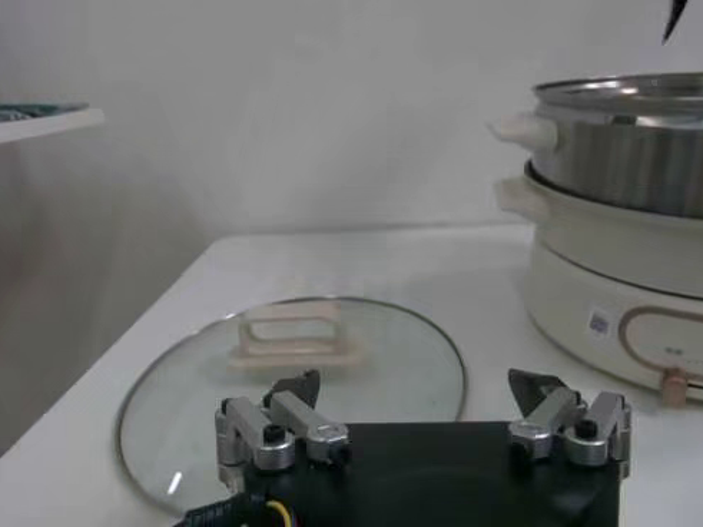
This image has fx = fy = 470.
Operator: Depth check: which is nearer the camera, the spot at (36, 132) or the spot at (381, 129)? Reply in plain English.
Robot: the spot at (36, 132)
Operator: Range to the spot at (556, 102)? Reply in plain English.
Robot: The camera is 34.7cm from the spot at (556, 102).
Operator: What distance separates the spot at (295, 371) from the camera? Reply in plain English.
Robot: 40.7cm.
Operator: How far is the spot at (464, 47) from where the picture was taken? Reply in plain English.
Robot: Somewhere near 63.0cm.
